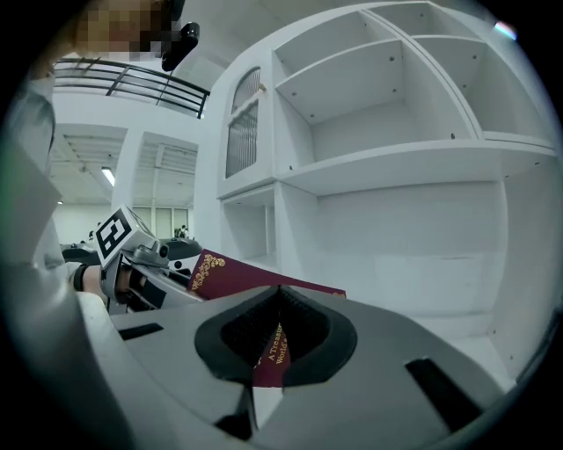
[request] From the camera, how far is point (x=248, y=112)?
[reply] 37.0cm
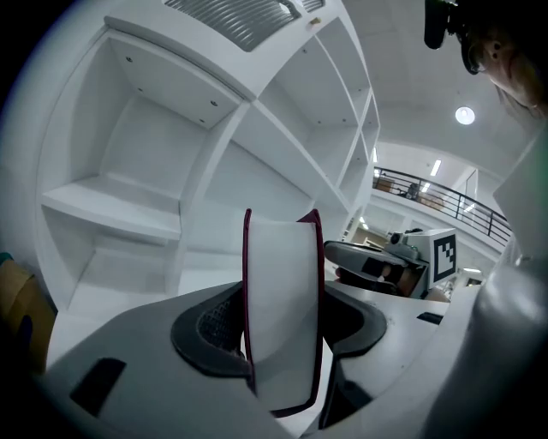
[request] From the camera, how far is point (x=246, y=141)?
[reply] 35.1cm
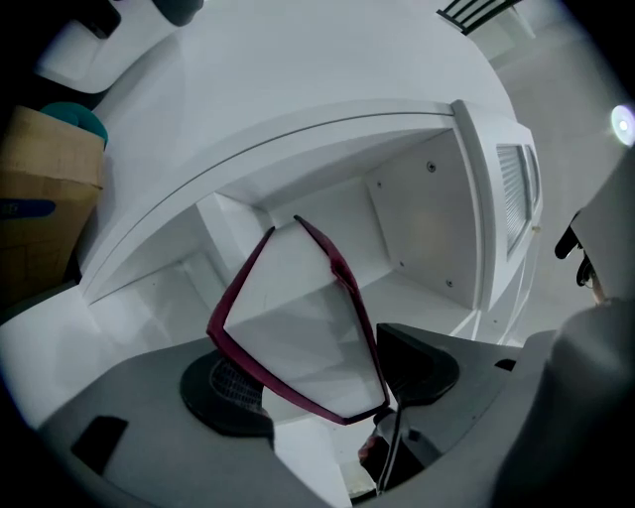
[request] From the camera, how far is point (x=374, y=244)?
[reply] 35.8cm
